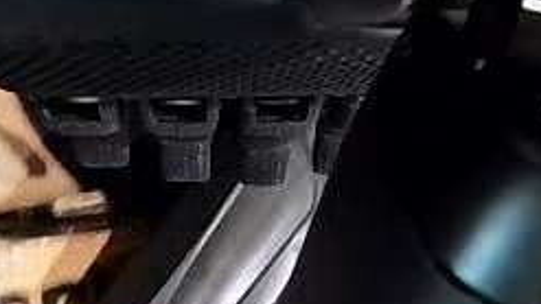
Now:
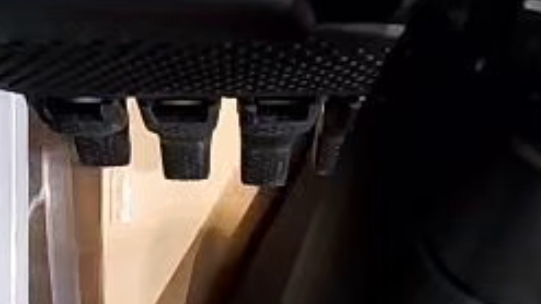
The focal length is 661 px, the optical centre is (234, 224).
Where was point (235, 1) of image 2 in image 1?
on the gripper
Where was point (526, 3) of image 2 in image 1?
on the gripper
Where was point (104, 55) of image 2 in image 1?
on the gripper
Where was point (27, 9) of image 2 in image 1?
on the gripper
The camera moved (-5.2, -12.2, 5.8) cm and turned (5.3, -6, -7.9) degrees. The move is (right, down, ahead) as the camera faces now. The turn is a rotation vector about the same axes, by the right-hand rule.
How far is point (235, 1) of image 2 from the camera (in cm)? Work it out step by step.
In image 1: it moves with the camera, so can't triangulate
Estimated depth ≈ 6.0 cm
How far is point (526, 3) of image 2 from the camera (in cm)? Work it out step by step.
In image 1: it moves with the camera, so can't triangulate
Estimated depth ≈ 5.5 cm
